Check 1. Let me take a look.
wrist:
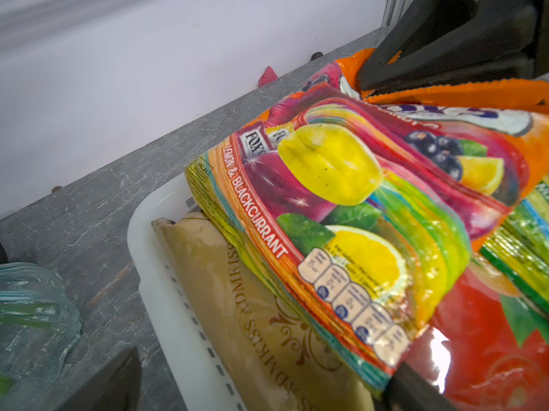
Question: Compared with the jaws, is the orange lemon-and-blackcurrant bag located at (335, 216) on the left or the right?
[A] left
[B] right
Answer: B

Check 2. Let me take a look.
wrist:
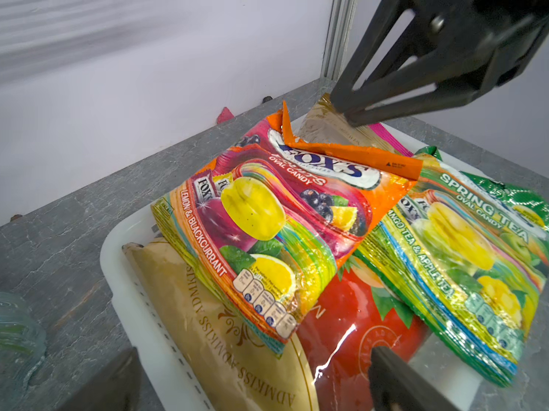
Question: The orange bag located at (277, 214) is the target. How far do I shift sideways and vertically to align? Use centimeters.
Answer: Right 1.7 cm and up 1.7 cm

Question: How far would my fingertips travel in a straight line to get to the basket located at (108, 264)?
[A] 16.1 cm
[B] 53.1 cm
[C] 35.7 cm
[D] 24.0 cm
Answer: A

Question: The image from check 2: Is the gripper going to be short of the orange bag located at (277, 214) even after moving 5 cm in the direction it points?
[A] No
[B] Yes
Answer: B

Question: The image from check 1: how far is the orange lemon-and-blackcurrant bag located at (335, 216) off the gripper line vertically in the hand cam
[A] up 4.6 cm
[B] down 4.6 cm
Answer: A

